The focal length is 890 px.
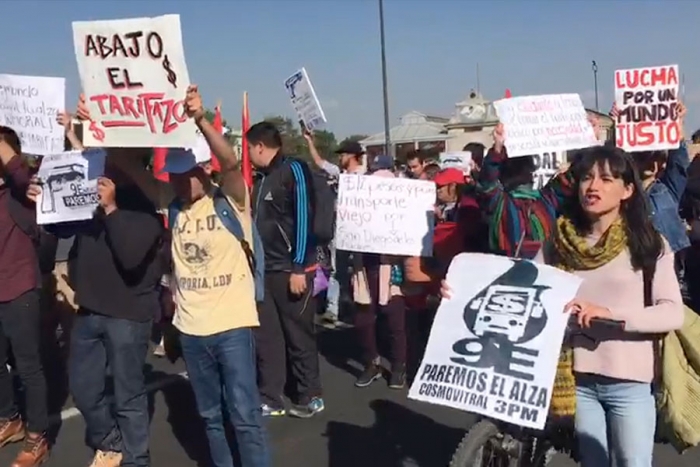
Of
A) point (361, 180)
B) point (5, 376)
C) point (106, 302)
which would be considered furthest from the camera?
point (361, 180)

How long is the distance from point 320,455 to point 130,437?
1243mm

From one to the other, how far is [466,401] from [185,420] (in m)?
3.34

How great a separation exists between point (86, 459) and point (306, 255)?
1.90 metres

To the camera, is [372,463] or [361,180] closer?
[372,463]

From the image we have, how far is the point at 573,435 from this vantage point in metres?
3.64

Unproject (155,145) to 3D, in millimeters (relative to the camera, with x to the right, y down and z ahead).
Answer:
(-905, -410, 4129)

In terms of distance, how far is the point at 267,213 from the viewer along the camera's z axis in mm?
6023

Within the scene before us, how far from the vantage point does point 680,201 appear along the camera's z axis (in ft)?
19.9

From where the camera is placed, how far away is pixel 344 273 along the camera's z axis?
34.7ft

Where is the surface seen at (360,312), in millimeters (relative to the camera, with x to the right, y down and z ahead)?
(88, 661, 7418)

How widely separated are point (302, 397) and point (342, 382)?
39.3 inches

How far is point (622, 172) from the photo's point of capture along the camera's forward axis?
11.0ft

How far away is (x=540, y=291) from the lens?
11.2 ft

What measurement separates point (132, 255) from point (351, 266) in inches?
160

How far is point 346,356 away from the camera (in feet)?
27.2

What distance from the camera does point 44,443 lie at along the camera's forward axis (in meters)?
5.41

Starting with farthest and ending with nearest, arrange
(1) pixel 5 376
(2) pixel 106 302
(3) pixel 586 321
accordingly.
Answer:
(1) pixel 5 376
(2) pixel 106 302
(3) pixel 586 321

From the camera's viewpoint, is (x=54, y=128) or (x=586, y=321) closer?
(x=586, y=321)

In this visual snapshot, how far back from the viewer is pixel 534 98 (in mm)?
5980

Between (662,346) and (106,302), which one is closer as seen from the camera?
(662,346)

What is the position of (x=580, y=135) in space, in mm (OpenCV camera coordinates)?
(1650, -702, 6352)

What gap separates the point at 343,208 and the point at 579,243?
387cm
